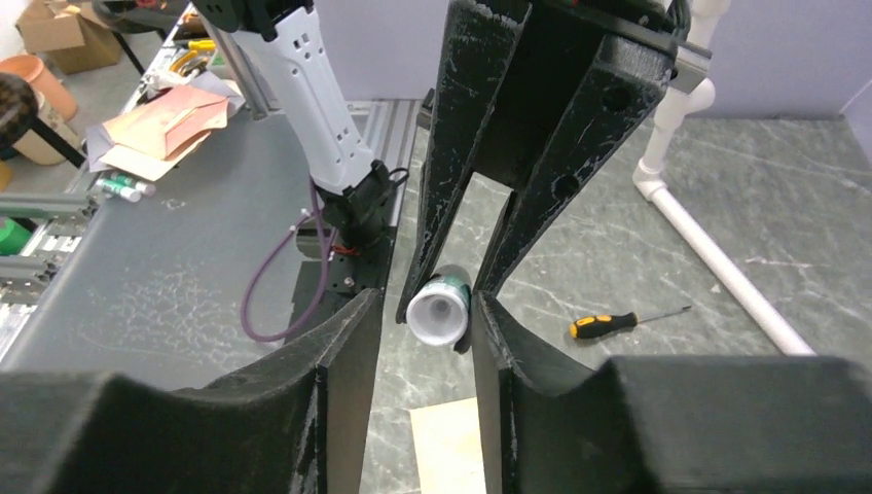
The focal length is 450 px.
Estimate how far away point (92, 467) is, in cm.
3.3
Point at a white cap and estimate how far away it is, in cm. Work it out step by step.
Position in the image: (437, 313)
Endpoints: (417, 294), (462, 336)
Size in the image = √((462 - 417)² + (336 - 294)²) = 62 px
Real size ≈ 2.0 cm
Distance = focal length × real size / size in the image = 450 × 2.0 / 62 = 14.5 cm
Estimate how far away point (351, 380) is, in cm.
10.3
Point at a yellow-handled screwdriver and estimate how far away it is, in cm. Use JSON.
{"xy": [594, 326], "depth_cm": 53.8}
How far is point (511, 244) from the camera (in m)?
0.16
